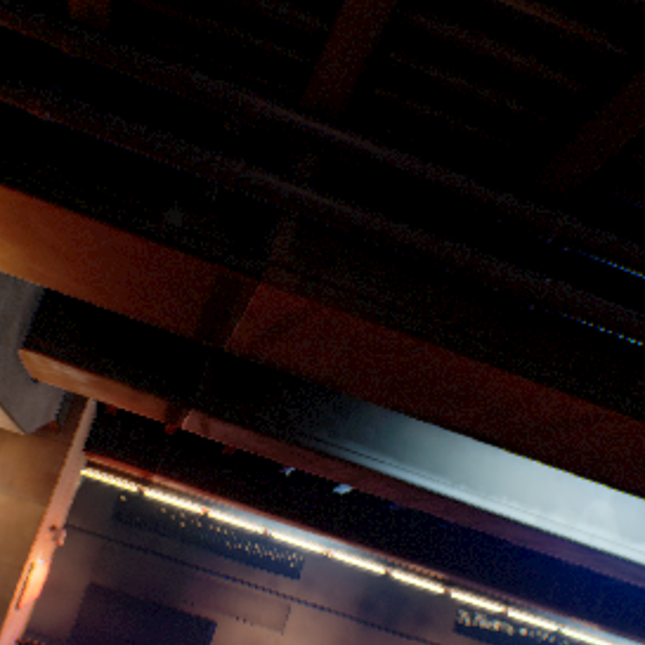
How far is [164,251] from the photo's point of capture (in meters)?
5.60

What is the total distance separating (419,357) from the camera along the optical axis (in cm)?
619

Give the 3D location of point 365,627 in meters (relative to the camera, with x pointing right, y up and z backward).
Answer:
(2.33, -17.64, -42.12)

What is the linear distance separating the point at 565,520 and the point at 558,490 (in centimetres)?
47

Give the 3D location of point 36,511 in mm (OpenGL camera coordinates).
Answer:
(-6659, -4426, -16579)

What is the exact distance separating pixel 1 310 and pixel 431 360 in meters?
5.14

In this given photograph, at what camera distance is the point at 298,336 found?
21.4ft

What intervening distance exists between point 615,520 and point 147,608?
3528 cm

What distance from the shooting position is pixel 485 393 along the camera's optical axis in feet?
21.4

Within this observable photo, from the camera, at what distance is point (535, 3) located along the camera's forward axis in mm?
4996

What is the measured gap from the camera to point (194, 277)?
592cm

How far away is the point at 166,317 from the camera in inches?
278

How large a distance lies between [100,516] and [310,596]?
12.8 m

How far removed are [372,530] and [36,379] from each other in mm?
12856

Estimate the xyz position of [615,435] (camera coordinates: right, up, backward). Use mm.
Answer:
(2444, -1005, -6611)

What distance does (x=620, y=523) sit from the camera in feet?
38.9

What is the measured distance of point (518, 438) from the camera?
7473 millimetres
